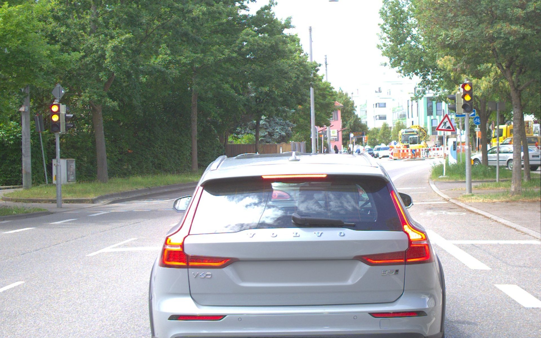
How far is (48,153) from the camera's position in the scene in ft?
144

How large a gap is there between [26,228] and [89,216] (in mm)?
4054

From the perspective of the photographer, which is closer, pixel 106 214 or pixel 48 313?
pixel 48 313

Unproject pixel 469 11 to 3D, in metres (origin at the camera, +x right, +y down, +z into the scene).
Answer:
(4.90, -3.74, 23.57)

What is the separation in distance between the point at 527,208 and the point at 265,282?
17981 mm

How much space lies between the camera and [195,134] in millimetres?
58012

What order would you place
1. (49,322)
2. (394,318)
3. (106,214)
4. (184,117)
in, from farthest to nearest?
(184,117)
(106,214)
(49,322)
(394,318)

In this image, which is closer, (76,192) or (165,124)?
(76,192)

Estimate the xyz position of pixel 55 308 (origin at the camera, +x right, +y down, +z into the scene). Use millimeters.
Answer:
(-2160, 1447, 9805)

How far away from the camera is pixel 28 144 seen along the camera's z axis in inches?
1721

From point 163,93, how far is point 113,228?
2855 cm

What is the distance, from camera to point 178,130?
55794 millimetres

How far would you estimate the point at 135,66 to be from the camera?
4055cm

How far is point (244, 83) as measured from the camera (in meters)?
57.1

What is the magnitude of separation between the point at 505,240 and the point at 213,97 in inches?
1513

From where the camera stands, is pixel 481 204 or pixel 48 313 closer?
pixel 48 313

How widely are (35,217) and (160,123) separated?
90.2 feet

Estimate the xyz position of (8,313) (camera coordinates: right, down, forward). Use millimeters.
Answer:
(-2599, 1473, 9643)

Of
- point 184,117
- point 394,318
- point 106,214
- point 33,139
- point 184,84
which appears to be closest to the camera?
point 394,318

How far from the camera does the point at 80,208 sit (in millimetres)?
30169

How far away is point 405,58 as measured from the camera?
40489mm

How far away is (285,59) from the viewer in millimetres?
49675

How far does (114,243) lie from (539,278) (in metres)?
8.38
